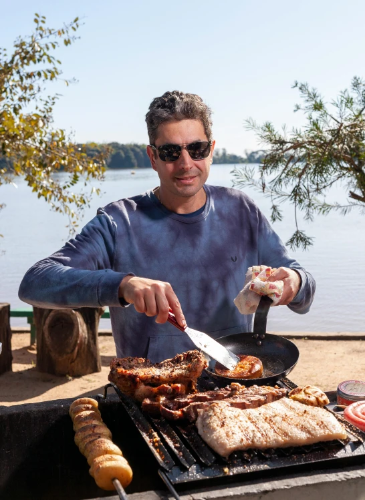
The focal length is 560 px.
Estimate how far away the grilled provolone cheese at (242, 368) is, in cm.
248.8
